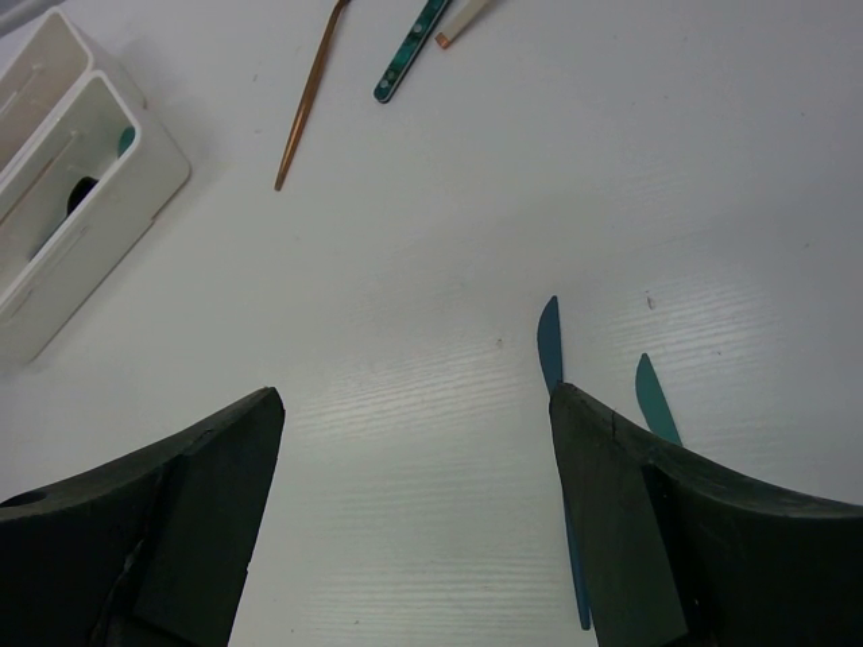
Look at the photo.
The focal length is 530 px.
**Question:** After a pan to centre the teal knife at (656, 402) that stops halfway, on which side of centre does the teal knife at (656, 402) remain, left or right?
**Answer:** right

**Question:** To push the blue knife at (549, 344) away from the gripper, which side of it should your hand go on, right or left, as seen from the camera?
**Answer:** left

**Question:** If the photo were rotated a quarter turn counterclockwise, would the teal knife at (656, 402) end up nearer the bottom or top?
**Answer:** top

